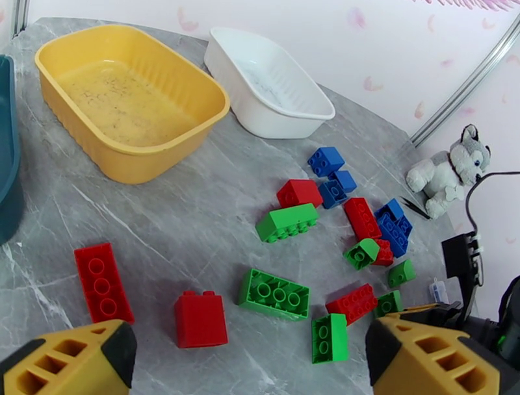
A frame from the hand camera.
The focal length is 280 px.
Slicing the image top to bottom at a point between the squat red brick at (200, 318) and the long red brick at (103, 283), would the long red brick at (103, 283) be in the right or left half? left
If the robot finishes with the long red brick at (103, 283) and moves on to the squat red brick at (200, 318), is its sideways motion in the image to the left or right? right
